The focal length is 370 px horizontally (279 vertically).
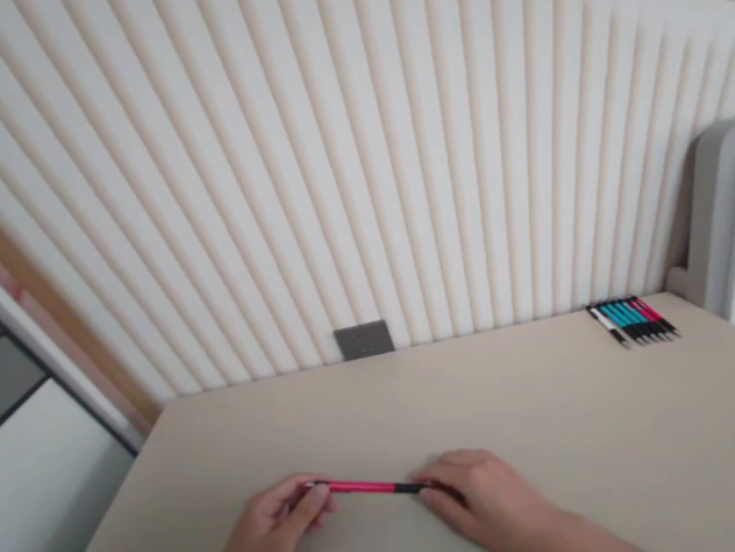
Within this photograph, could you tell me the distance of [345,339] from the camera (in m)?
0.660

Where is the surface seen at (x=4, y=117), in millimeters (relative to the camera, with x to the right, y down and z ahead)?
(-376, -219, 392)

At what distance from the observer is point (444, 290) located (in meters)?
0.623

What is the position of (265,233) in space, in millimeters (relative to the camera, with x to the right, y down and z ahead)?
(-136, -80, 512)

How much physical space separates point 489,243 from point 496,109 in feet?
0.866

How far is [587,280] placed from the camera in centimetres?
65.9

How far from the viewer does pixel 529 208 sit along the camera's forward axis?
53.7cm

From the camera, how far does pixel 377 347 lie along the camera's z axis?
684mm

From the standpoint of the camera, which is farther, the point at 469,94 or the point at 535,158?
the point at 535,158

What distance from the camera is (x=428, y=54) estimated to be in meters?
0.373

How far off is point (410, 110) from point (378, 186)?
0.135m

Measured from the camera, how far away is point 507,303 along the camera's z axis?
0.665 metres

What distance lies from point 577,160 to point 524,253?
8.28 inches

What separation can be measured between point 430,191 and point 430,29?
0.831 ft

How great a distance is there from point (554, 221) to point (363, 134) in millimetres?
354

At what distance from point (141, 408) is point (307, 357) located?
0.304 metres

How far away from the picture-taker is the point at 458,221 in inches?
21.14

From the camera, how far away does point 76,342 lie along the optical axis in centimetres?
62.2

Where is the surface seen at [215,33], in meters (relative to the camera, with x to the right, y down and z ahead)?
(-0.157, -0.328, 0.344)
